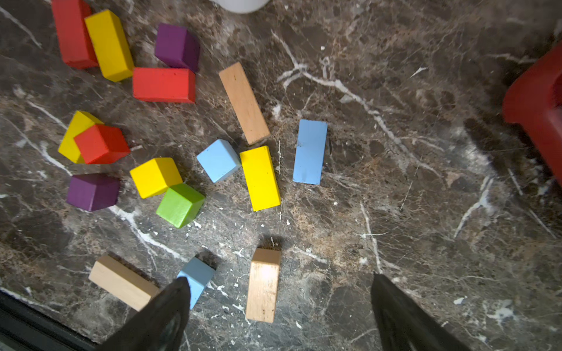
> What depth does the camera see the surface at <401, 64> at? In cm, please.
Around 20.4 cm.
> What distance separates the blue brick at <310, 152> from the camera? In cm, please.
Around 20.1 cm.
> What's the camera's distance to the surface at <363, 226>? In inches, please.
Around 8.6 in.
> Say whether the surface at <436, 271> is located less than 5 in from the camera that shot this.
No.
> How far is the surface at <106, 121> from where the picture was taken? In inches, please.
Around 8.9 in.
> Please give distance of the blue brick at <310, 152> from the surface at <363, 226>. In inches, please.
Around 3.9 in.
